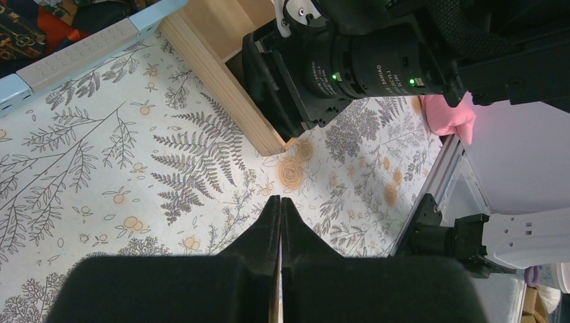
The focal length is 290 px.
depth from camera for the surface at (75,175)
I'd estimate 245 millimeters.

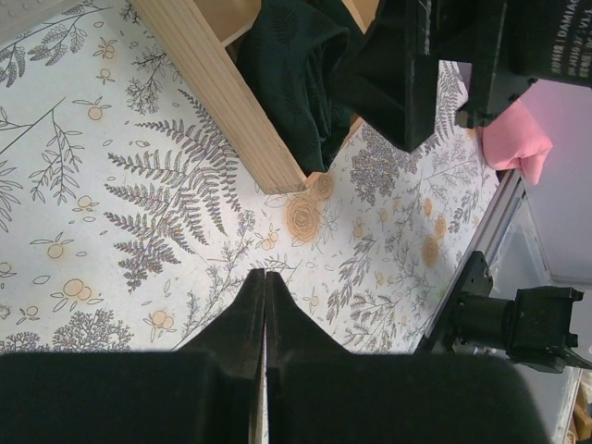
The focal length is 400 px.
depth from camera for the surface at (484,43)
I'd estimate 167 millimeters.

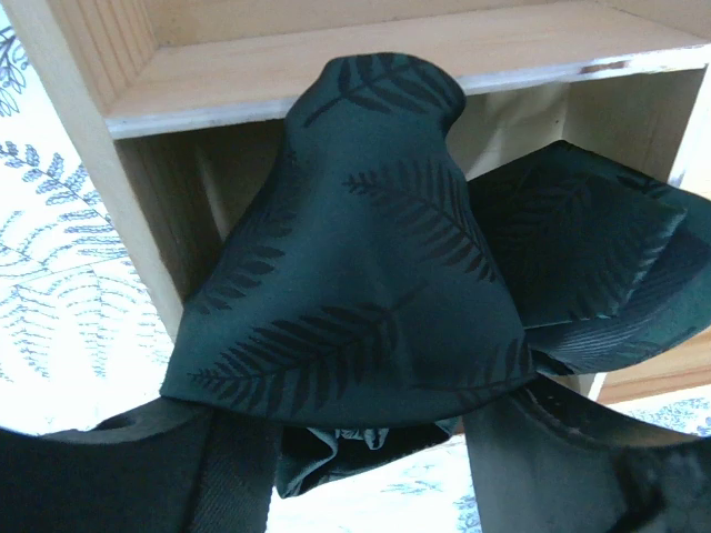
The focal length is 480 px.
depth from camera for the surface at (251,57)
I'd estimate 101 millimeters.

